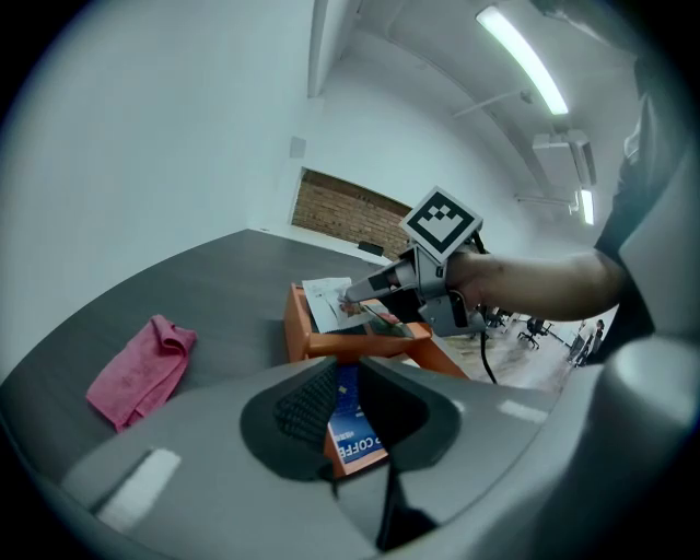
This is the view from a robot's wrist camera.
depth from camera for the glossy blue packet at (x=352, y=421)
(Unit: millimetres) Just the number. 149
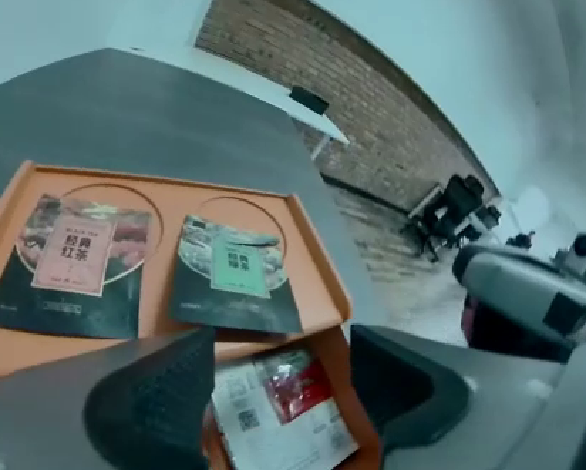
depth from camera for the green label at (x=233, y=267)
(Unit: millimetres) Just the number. 135
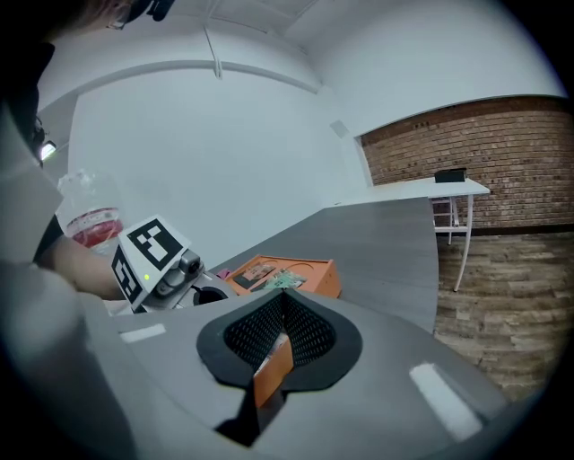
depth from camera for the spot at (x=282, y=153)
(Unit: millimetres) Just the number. 892
